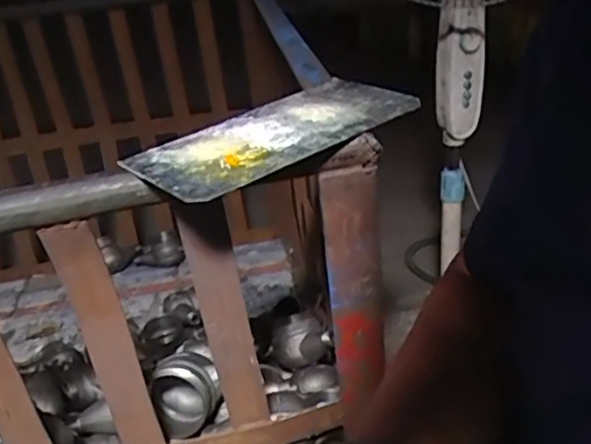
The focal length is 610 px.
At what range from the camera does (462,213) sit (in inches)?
46.47

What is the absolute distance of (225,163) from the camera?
1.465 ft

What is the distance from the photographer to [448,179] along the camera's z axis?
1144 millimetres

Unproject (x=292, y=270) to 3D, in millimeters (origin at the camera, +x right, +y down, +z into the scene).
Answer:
(-8, 120, 1500)

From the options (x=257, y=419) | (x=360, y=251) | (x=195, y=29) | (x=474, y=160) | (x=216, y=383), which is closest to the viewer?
(x=360, y=251)

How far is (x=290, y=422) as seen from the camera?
624mm

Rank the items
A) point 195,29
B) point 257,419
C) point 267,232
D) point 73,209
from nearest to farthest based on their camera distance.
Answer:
point 73,209, point 257,419, point 195,29, point 267,232

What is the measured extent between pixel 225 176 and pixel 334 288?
17.0cm

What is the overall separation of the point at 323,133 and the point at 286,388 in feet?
1.286

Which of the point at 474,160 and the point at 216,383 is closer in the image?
the point at 216,383

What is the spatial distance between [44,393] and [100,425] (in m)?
0.251

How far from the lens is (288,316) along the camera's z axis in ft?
3.173

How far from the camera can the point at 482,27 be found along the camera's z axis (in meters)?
0.963

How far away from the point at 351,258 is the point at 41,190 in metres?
0.255

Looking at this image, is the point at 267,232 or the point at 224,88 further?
the point at 267,232

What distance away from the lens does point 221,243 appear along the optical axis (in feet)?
1.660

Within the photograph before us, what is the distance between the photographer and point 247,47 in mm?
1381

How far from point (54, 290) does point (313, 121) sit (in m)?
1.232

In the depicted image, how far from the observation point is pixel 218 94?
1.471m

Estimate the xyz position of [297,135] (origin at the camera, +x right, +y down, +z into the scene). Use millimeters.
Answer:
(2, -69, 481)

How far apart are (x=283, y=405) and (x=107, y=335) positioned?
9.13 inches

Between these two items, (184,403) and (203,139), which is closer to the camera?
(203,139)

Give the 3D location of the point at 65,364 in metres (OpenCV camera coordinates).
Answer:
(-0.426, 0.264, 1.119)
